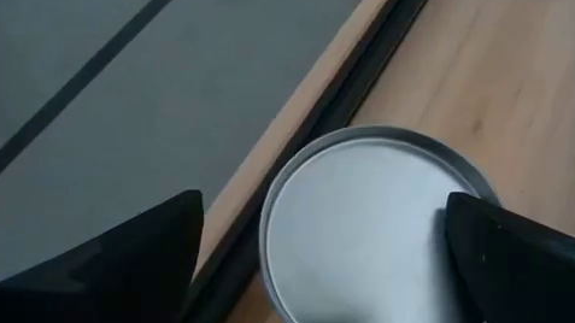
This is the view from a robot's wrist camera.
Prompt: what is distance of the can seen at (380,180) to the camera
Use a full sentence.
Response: The camera is separated from the can seen at (380,180) by 0.107 metres.

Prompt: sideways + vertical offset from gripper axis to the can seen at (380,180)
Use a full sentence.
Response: Aiming the tool tip at the can seen at (380,180) without moving forward requires 0.012 metres to the right and 0.010 metres up.

